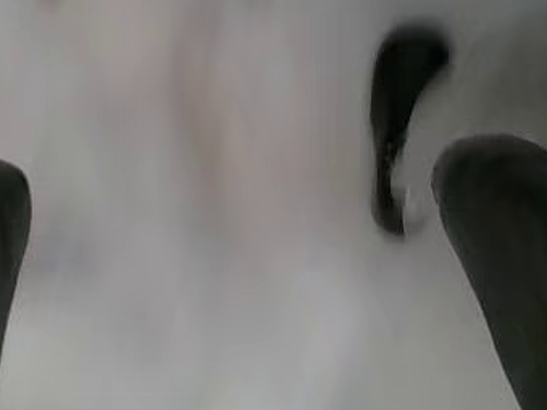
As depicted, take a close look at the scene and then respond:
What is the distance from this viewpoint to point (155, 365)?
638 mm

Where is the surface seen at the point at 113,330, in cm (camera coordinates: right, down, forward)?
(-15.3, 12.0, 63.1)

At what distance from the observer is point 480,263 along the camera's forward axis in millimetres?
97

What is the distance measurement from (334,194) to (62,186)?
9.94 inches

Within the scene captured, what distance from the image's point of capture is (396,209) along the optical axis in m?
0.615

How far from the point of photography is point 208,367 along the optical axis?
25.16 inches

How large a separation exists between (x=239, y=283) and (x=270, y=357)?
3.01 inches

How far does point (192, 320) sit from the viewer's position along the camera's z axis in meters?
0.630

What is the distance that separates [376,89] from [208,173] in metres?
0.169

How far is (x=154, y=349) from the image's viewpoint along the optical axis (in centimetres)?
63.5

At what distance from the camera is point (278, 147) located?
1.971 feet

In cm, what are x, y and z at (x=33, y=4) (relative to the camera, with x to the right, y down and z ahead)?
(-22.0, -18.4, 57.2)

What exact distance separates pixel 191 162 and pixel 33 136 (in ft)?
0.495

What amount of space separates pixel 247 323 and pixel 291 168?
0.152 metres

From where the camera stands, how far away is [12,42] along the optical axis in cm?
58.0

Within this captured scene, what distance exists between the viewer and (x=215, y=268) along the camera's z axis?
62.0cm

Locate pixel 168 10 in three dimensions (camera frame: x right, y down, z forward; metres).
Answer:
(-0.094, -0.175, 0.576)

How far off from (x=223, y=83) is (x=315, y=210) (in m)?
0.142
